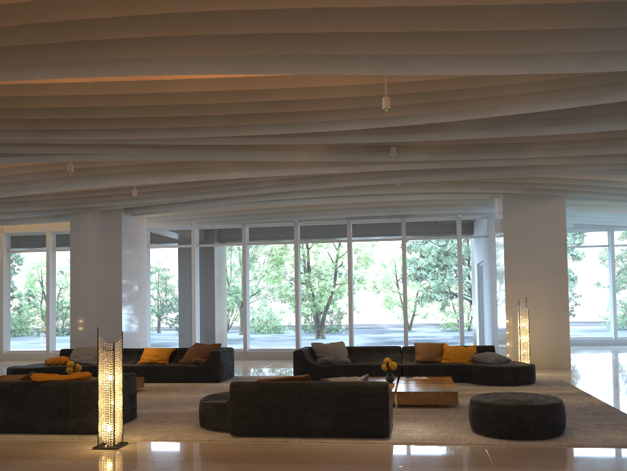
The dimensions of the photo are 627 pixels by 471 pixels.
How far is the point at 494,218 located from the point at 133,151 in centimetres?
938

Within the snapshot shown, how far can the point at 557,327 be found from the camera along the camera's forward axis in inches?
472

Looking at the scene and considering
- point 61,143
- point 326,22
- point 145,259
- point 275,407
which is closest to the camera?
point 326,22

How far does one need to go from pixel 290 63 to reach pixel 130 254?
9.59 m

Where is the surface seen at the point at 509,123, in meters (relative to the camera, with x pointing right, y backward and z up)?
(2.51, -7.79, 1.43)

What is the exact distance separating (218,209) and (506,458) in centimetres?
1126

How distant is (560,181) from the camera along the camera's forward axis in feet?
38.8

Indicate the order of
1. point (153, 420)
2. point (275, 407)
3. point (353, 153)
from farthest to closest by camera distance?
point (353, 153), point (153, 420), point (275, 407)

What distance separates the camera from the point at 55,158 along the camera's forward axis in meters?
8.96

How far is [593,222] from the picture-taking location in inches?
664

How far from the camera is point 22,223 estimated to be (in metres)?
15.2

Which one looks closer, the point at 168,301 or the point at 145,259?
the point at 145,259

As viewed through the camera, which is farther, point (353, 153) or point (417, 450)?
point (353, 153)

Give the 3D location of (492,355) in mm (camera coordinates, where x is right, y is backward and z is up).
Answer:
(3073, -10186, -2054)

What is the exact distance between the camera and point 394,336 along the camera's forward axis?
596 inches

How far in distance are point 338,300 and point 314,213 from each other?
7.75 ft

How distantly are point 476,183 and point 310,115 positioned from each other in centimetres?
528

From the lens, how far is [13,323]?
16.9 m

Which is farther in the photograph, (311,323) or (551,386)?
(311,323)

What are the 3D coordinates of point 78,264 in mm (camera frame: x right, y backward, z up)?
(-5318, -13901, -667)

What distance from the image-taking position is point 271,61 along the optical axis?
571 centimetres

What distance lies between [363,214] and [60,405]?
9.39 meters

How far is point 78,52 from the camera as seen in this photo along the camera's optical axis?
557cm
